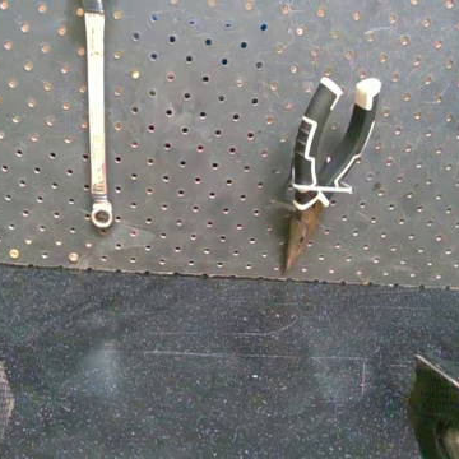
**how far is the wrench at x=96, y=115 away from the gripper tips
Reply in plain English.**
The straight-line distance between the gripper tips and the wrench at x=96, y=115 is 26.2 centimetres.

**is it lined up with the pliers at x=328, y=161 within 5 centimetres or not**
no

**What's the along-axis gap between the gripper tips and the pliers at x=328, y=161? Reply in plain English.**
Along the tool axis, the pliers at x=328, y=161 sits beyond the tool tip by 24.5 centimetres.

